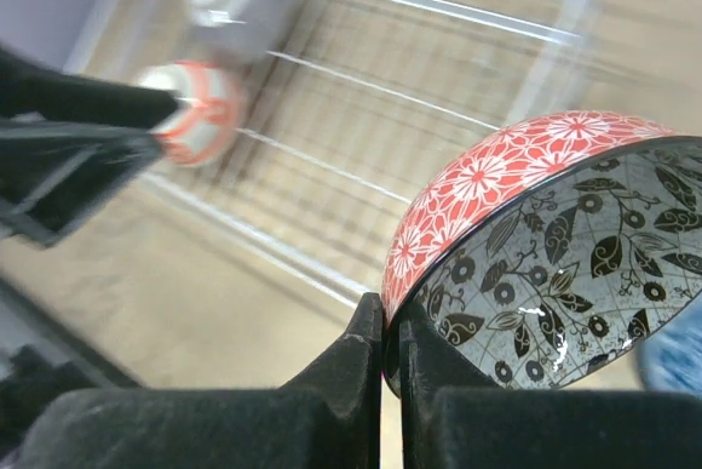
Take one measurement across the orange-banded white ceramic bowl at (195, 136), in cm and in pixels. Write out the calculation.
True size ≈ 9.8 cm
Opposite edges: (182, 61), (211, 161)
Size in the image = √((211 - 182)² + (161 - 61)²) = 104 px
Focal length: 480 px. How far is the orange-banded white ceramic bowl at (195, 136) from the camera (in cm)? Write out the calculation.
Distance = focal length × true size / size in the image = 480 × 9.8 / 104 = 45.2 cm
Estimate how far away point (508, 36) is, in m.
0.45
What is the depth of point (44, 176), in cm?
23.9
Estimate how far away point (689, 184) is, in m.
0.15
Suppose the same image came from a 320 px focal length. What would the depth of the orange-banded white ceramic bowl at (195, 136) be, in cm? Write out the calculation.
Distance = focal length × true size / size in the image = 320 × 9.8 / 104 = 30.2 cm
